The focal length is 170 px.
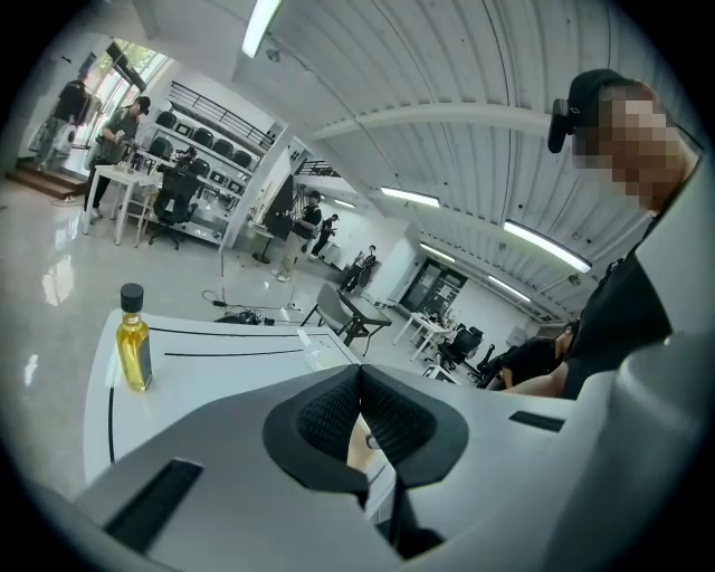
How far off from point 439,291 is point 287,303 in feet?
14.79

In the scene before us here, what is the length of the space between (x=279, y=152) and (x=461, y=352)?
599.8cm

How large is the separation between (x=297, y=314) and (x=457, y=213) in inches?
138.60

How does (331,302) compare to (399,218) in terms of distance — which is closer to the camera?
(331,302)

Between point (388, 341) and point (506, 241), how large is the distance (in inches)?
125.99

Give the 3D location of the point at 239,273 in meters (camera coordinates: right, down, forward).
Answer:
(-1.961, -0.187, 2.422)

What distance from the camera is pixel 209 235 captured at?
7.882 feet

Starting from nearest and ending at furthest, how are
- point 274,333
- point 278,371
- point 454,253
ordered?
point 278,371 < point 274,333 < point 454,253

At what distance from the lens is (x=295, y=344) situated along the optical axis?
23.20 inches

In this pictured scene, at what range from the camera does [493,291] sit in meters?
4.61

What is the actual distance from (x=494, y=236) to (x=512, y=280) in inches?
84.73

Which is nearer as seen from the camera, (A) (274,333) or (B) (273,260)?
(A) (274,333)

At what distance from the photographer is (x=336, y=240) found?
5.66 meters

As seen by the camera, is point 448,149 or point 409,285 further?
point 409,285

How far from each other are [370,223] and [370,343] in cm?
376.2

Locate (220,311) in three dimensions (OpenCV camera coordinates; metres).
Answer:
(-1.480, 0.284, 1.492)

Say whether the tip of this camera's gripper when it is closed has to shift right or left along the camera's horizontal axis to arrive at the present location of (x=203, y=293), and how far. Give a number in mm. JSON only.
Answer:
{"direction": "left", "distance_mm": 1780}

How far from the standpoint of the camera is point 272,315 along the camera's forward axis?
2.01 metres

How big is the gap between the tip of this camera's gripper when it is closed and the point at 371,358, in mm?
2784

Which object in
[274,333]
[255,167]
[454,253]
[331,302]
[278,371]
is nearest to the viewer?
[278,371]

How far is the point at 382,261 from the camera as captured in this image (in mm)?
4917

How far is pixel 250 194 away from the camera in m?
2.74

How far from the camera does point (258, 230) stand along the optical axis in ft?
8.70

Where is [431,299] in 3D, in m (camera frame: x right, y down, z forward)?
(2.321, 0.496, 5.158)

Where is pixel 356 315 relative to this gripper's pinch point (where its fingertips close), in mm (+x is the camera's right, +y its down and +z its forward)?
(-38, 308, 1822)

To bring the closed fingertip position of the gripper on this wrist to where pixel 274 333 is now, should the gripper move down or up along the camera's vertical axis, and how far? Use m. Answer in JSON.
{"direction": "down", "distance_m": 0.128}

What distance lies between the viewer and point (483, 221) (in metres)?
2.67
